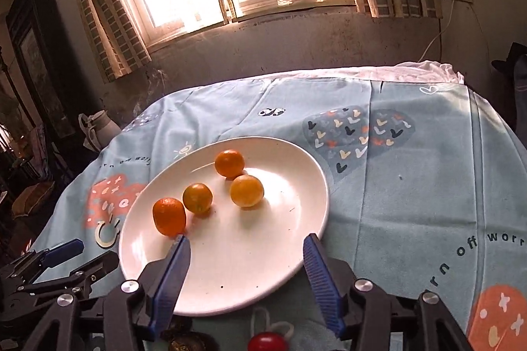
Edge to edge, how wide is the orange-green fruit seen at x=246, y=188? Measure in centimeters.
About 4cm, judging by the image.
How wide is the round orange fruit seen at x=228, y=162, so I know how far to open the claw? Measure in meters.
About 0.04m, judging by the image.
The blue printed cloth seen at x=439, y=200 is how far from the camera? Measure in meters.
Around 0.20m.
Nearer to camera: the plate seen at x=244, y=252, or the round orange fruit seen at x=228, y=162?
Should be the plate.
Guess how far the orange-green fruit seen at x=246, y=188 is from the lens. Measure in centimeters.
It's about 27cm away.
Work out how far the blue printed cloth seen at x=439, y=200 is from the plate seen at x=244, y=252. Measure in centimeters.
22cm or so.
